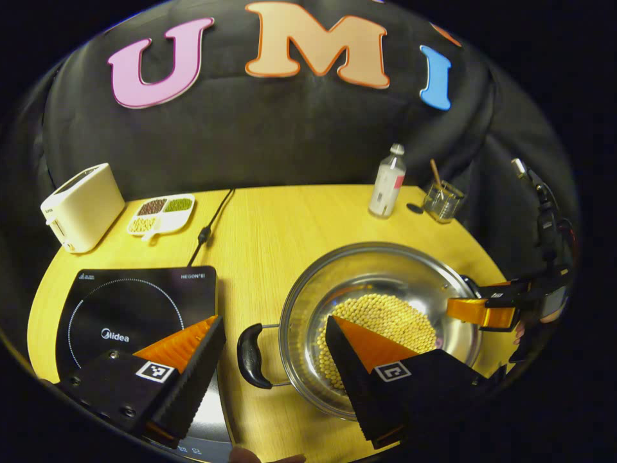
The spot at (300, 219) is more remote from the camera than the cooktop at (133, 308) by 267 mm.
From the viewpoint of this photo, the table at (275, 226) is 403 mm away.
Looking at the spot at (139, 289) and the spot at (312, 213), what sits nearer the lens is the spot at (139, 289).
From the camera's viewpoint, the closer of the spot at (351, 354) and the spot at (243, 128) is the spot at (351, 354).
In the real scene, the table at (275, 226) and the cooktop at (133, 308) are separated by 303 mm, point to point.
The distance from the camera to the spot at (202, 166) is 442 mm.
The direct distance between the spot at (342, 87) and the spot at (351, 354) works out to 526 mm.
